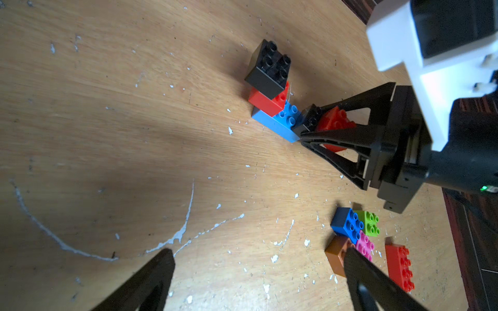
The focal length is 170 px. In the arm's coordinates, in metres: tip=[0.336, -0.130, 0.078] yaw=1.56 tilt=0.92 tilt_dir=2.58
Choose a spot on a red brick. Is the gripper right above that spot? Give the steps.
Red brick: pixel (334, 122)
Going straight down, the gripper lands at: (209, 239)
Offset right in the picture ≈ 0.097 m
Offset up in the picture ≈ 0.100 m
Picture right, in the arm's axes = (cos(yaw), sin(yaw)) = (cos(1.56), sin(1.56)) = (0.011, 1.000)
Picture up, in the arm's axes = (-sin(yaw), cos(yaw)) = (-1.000, 0.011)
Move = offset right × picture right + offset up × picture up = 0.097 × (0.011, 1.000) + 0.100 × (-1.000, 0.011) = (-0.099, 0.098) m
Goal = tip + move = (0.336, -0.130) + (-0.099, 0.098) = (0.237, -0.032) m
Length of the move = √((-0.099)² + 0.098²) = 0.139 m
Lined up (within 0.02 m)? 0.139 ≥ 0.02, so no
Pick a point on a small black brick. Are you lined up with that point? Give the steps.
Small black brick: pixel (311, 118)
Going straight down, the gripper lands at: (209, 239)
Offset right in the picture ≈ 0.091 m
Offset up in the picture ≈ 0.112 m
Picture right, in the arm's axes = (cos(yaw), sin(yaw)) = (cos(1.56), sin(1.56)) = (0.011, 1.000)
Picture up, in the arm's axes = (-sin(yaw), cos(yaw)) = (-1.000, 0.011)
Move = offset right × picture right + offset up × picture up = 0.091 × (0.011, 1.000) + 0.112 × (-1.000, 0.011) = (-0.111, 0.092) m
Goal = tip + move = (0.336, -0.130) + (-0.111, 0.092) = (0.225, -0.038) m
Length of the move = √((-0.111)² + 0.092²) = 0.144 m
Lined up (within 0.02 m)? 0.144 ≥ 0.02, so no
